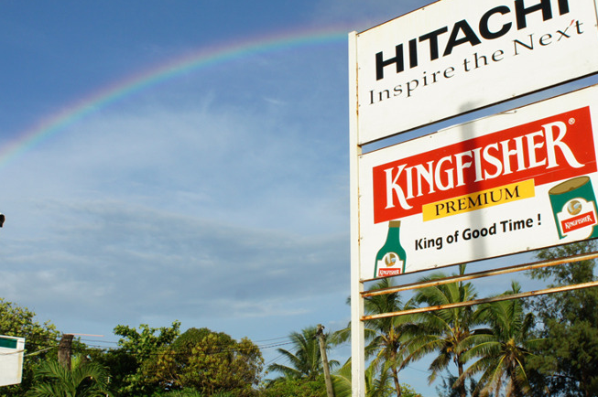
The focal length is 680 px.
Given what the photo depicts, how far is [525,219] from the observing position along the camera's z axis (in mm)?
7360

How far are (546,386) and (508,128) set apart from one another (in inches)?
1610

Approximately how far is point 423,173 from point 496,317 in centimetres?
3520

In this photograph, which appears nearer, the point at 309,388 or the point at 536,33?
the point at 536,33

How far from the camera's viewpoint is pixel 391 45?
30.4 feet

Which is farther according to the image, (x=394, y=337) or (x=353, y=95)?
(x=394, y=337)

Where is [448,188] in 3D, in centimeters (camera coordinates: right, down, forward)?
(180, -12, 811)

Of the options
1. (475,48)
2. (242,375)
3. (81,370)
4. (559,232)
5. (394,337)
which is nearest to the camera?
(559,232)

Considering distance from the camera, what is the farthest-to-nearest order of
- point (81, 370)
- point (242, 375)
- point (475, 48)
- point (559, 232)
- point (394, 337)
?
point (394, 337), point (242, 375), point (81, 370), point (475, 48), point (559, 232)

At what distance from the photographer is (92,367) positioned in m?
19.1

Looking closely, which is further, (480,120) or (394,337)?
(394,337)

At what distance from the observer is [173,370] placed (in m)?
29.9

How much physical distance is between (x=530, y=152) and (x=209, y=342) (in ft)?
86.4

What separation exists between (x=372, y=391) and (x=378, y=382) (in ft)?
11.9

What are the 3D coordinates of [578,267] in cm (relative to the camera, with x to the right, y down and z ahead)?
(1724, 426, 4127)

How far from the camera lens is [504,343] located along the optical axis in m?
40.8

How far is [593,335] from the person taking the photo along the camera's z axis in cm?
3956

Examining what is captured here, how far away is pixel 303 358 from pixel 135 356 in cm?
1628

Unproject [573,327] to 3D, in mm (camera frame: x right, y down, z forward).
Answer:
(16602, 7768, 40379)

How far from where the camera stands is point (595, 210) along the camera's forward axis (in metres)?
6.86

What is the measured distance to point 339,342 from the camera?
41.7m

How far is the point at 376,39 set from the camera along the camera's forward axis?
945 centimetres

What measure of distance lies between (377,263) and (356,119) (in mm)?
2083
